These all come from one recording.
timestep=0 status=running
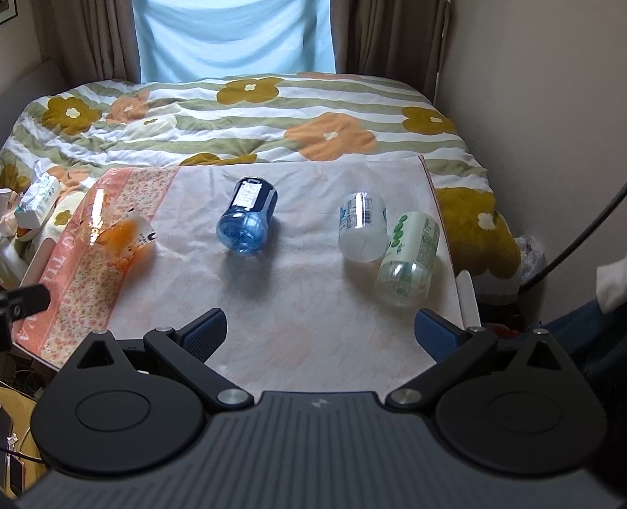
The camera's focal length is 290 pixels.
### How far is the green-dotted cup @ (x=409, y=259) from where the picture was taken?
0.308 m

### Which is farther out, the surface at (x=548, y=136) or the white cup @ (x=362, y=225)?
the surface at (x=548, y=136)

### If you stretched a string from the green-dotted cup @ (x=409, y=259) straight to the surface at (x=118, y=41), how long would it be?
1.782 m

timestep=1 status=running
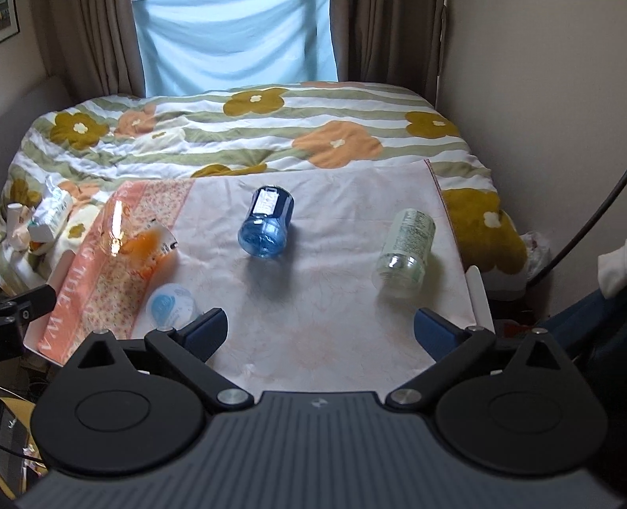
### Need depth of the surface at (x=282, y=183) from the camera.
0.507 m

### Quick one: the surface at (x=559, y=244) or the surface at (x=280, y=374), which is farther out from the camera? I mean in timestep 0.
the surface at (x=559, y=244)

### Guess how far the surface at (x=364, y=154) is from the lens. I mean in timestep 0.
0.811 m

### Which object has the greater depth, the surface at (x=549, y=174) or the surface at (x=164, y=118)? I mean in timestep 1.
the surface at (x=164, y=118)

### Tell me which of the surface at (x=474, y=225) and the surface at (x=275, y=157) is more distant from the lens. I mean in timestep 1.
the surface at (x=275, y=157)

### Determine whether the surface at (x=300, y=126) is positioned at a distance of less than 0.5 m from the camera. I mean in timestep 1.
no

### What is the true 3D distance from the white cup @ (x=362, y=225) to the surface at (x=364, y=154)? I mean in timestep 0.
0.544 m

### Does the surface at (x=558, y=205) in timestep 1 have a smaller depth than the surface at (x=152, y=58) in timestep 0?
yes

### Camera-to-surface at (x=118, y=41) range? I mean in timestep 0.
1.009 m

